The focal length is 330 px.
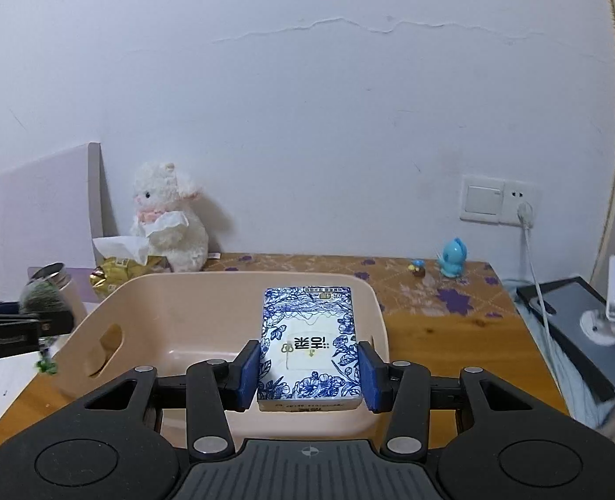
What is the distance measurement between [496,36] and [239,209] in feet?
1.991

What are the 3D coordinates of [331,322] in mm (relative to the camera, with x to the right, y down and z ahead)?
(10, 31, 138)

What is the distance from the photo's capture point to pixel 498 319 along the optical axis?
43.0 cm

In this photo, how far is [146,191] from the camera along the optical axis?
545 mm

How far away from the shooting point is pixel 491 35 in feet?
1.399

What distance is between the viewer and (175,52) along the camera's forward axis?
1.729 feet

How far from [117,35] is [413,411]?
32.06 inches

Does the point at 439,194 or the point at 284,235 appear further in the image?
the point at 284,235

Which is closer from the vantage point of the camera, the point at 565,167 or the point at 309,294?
the point at 309,294

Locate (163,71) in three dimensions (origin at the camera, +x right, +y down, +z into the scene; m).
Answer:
(-0.288, -0.364, 0.545)

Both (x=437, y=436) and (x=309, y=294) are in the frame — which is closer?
(x=309, y=294)

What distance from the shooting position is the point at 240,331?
0.386 metres

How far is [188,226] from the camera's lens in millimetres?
585

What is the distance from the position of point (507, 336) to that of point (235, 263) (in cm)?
50.7

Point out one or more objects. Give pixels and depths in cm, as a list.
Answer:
- blue-and-white tissue pack [307, 343]: 13.2 cm

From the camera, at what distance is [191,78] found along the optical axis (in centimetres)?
54.6

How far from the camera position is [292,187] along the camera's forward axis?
2.015 feet

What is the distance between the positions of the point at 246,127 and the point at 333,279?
1.236 feet
